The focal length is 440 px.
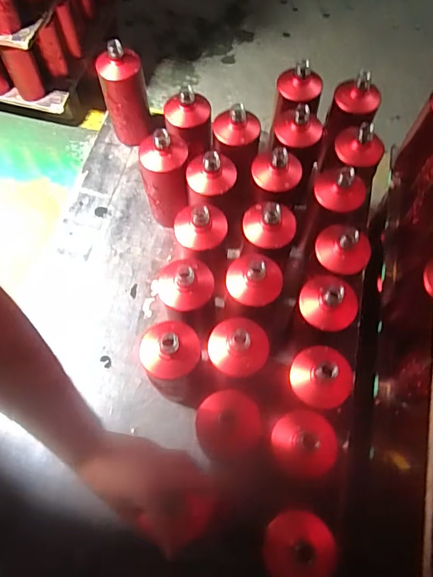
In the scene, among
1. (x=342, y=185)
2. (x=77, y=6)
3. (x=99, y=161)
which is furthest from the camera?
(x=77, y=6)

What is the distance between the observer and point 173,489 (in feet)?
1.58

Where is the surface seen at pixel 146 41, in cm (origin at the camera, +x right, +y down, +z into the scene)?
(-24.5, -86.3, 153.0)

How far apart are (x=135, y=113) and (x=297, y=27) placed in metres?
0.97

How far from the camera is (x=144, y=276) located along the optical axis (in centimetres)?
83.5

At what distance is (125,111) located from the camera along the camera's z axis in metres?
0.87

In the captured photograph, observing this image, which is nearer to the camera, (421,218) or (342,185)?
(342,185)

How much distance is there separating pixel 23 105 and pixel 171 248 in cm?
81.2

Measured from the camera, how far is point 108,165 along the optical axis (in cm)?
93.3

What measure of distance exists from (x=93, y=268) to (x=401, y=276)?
1.890 ft

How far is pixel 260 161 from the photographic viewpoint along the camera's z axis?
0.75 meters

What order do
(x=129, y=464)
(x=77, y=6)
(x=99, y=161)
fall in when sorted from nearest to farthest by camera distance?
(x=129, y=464) → (x=99, y=161) → (x=77, y=6)

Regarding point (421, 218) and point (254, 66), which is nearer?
point (421, 218)

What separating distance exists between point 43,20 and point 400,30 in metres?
1.16

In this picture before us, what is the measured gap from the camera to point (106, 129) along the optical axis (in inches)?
38.00

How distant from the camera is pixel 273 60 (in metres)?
1.58

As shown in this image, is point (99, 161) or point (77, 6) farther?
point (77, 6)

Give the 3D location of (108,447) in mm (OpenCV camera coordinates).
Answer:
(-117, 172, 475)

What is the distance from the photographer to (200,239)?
2.187 ft

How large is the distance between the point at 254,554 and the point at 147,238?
0.60m

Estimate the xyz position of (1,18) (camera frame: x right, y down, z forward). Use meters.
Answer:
(-0.520, -0.652, 1.059)

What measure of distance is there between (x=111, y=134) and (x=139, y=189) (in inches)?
5.89

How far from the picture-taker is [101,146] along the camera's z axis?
3.138ft
